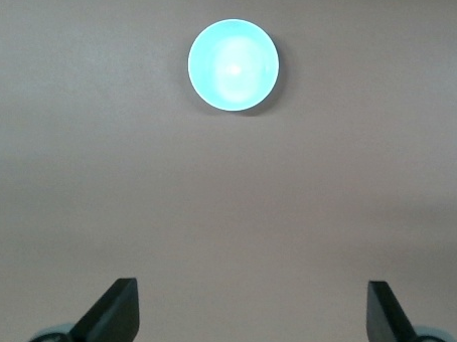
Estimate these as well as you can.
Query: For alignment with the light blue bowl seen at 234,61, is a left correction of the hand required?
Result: Yep
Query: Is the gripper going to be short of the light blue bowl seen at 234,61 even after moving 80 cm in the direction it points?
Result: Nope
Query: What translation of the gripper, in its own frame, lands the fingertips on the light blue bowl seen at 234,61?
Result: 5.4 cm to the left, 13.6 cm up and 40.8 cm forward
